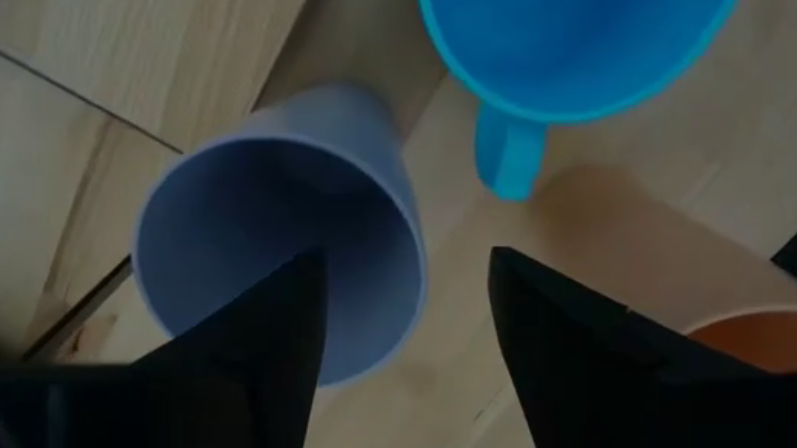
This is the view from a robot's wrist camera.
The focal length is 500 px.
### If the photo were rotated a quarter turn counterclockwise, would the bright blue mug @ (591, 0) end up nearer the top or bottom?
top

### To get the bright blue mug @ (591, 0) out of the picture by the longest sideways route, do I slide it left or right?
left

